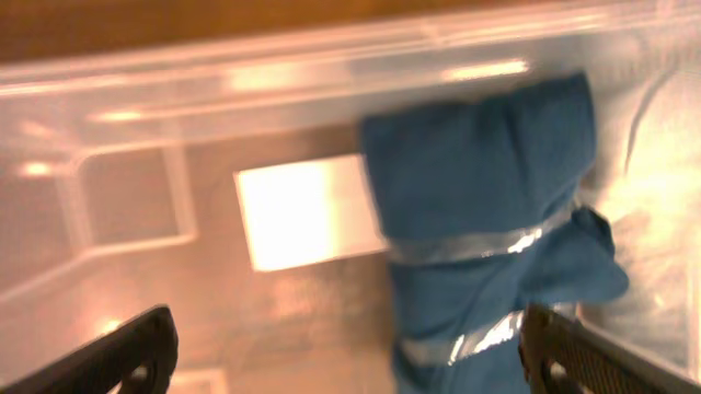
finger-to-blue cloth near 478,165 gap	11.8 cm
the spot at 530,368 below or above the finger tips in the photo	below
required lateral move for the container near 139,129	left
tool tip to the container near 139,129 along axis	16.7 cm
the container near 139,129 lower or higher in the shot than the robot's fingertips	higher
